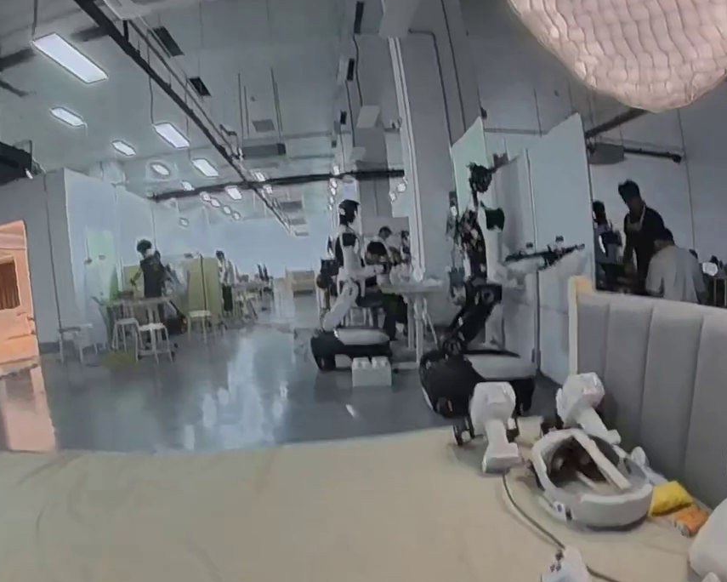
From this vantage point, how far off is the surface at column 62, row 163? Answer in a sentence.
The camera sees the surface at column 62, row 163 at a depth of 7.021 m.

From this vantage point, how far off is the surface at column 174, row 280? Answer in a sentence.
The camera sees the surface at column 174, row 280 at a depth of 7.112 m.

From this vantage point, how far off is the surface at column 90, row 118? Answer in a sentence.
The camera sees the surface at column 90, row 118 at a depth of 7.046 m.

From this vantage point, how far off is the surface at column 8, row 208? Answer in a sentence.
The camera sees the surface at column 8, row 208 at a depth of 6.292 m.

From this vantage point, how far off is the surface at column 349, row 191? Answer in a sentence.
The camera sees the surface at column 349, row 191 at a depth of 8.258 m.

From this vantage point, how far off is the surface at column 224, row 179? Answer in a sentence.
The camera sees the surface at column 224, row 179 at a depth of 7.888 m.

